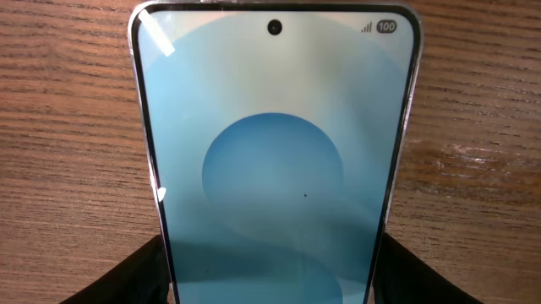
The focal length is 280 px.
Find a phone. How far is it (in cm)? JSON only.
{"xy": [276, 81], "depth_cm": 6.8}
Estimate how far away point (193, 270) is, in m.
0.087
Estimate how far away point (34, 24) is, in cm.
7.2
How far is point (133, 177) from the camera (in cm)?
8.8
